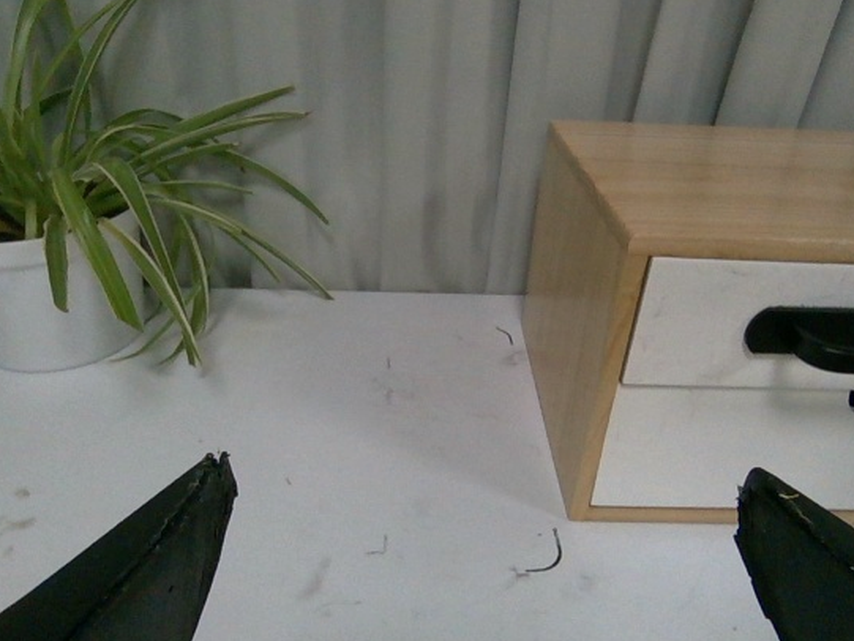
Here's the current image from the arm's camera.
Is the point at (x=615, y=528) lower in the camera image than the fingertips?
yes
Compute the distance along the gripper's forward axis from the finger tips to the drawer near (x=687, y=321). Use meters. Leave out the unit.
0.217
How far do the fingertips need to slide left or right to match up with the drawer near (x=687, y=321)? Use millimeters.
135 to the right
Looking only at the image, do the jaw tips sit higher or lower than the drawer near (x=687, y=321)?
lower
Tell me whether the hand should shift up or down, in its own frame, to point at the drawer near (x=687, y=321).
down
